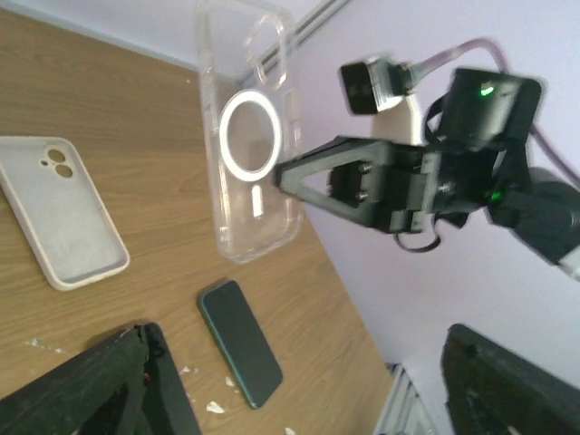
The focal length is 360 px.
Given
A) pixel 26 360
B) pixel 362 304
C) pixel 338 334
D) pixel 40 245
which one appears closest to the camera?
pixel 26 360

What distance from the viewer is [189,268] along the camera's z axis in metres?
0.429

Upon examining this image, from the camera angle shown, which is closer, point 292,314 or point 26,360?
point 26,360

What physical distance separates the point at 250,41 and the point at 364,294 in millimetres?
650

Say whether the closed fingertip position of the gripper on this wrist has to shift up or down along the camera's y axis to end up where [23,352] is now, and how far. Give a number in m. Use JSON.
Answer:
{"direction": "down", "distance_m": 0.064}

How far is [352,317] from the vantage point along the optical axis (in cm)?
70.2

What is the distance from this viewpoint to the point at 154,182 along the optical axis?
0.448m

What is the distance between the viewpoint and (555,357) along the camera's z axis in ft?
2.064

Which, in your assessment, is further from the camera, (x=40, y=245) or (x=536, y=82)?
(x=40, y=245)

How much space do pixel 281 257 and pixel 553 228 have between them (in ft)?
1.300

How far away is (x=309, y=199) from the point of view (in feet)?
0.848

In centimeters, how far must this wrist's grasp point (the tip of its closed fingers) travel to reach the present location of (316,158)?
17.9

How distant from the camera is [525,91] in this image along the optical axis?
0.898 feet

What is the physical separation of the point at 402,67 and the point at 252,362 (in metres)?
0.354

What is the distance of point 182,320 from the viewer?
387mm

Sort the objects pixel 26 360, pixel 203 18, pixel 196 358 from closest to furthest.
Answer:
pixel 203 18 < pixel 26 360 < pixel 196 358

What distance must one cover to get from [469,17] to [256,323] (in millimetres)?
626

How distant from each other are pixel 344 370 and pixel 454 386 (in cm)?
54.6

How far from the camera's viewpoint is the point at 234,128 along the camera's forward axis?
0.709 feet

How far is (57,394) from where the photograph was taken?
0.063 metres

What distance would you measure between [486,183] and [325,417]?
38.3cm

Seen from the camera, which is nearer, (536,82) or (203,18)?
(203,18)

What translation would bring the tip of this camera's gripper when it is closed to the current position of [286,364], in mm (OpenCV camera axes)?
(-3, 163, 392)

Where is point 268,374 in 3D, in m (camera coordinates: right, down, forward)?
(-0.025, 0.190, 0.439)

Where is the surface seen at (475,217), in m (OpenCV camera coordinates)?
(0.345, -0.006, 0.654)

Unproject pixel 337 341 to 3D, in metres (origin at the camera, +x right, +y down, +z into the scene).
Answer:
(0.085, 0.208, 0.615)

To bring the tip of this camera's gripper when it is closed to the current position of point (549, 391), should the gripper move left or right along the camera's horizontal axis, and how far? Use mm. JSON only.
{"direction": "right", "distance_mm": 43}
